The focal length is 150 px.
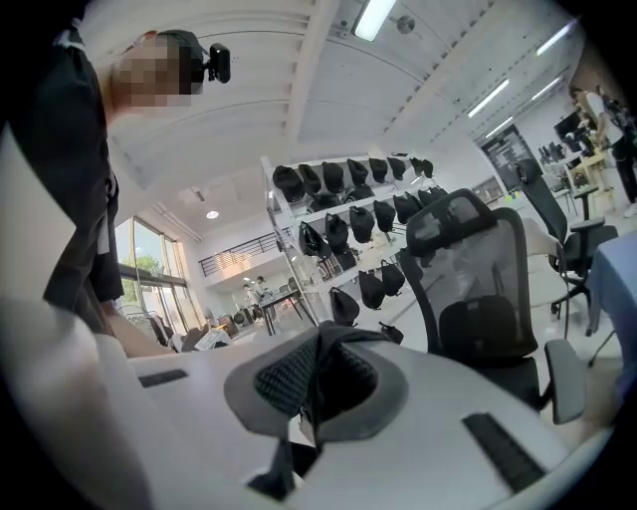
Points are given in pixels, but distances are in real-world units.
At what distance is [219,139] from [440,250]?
2.33 m

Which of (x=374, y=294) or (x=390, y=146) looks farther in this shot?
(x=390, y=146)

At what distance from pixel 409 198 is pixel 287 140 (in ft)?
5.80

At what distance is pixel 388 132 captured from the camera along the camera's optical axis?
2.37m

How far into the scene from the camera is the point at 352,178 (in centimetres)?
112.1

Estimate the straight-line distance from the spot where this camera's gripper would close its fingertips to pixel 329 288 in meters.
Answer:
0.76

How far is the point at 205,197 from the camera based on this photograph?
4392 millimetres

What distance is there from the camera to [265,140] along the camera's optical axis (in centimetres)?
168.1

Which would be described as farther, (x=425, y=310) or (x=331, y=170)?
(x=331, y=170)

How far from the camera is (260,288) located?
15.265 ft

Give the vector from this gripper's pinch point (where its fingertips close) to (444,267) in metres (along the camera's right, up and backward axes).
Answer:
(0.525, -0.003, -0.423)

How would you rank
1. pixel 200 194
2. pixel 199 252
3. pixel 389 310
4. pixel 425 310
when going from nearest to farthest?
pixel 425 310
pixel 389 310
pixel 200 194
pixel 199 252

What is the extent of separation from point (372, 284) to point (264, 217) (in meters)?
7.05

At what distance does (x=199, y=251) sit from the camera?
5780 mm

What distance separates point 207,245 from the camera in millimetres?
5925

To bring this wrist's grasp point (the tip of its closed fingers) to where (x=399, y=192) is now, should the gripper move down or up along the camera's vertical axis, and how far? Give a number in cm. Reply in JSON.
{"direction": "up", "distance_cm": 62.4}

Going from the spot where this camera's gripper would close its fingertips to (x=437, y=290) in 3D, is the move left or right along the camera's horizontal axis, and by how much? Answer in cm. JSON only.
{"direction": "right", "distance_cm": 51.3}

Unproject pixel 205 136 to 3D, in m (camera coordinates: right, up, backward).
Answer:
(-1.330, 1.344, -1.197)

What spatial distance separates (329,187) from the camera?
3.466 feet

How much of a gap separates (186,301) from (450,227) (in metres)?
6.88

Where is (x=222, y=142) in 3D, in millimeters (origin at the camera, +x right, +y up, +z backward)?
(-1213, 1362, -1389)

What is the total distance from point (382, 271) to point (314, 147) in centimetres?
219.3

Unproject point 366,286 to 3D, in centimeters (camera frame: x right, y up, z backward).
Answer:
(26.5, -18.9, -85.3)

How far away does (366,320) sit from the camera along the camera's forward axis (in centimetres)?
90.5

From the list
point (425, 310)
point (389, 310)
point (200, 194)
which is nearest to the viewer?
point (425, 310)

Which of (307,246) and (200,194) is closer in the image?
(307,246)

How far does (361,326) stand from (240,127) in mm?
2350
